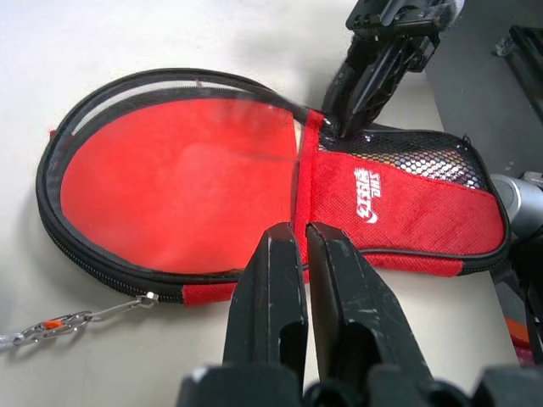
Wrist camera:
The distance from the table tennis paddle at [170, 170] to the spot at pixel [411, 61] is 16.7 centimeters.
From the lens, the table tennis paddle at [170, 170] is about 19.5 centimeters away.
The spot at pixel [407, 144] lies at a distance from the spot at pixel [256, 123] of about 10.7 centimeters.
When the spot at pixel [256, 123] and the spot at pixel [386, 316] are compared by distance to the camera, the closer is the spot at pixel [386, 316].
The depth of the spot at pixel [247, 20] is 32.4 centimeters.
